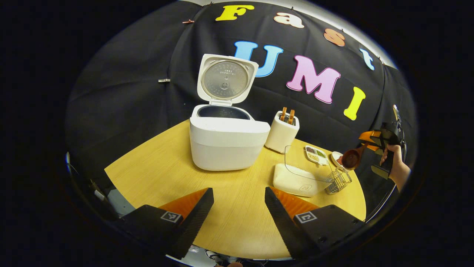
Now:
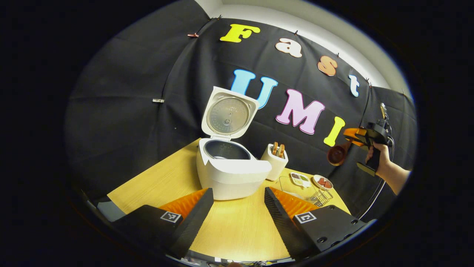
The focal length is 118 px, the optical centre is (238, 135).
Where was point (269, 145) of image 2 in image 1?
[278, 112]
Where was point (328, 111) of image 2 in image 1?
[345, 80]
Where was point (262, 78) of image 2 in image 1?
[265, 47]
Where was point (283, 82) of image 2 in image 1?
[289, 50]
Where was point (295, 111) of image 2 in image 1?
[307, 77]
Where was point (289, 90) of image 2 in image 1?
[297, 56]
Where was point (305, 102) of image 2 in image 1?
[317, 68]
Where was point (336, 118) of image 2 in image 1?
[355, 88]
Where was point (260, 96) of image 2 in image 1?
[266, 63]
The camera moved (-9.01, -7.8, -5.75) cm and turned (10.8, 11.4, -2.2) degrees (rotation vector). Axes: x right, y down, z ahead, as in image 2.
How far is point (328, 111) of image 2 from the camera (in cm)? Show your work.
Match in image 1: (345, 80)
Lens distortion: too large to triangulate
Estimated depth ~ 71.9 cm
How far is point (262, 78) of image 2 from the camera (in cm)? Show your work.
Match in image 1: (265, 47)
Lens distortion: too large to triangulate
Estimated depth ~ 73.1 cm
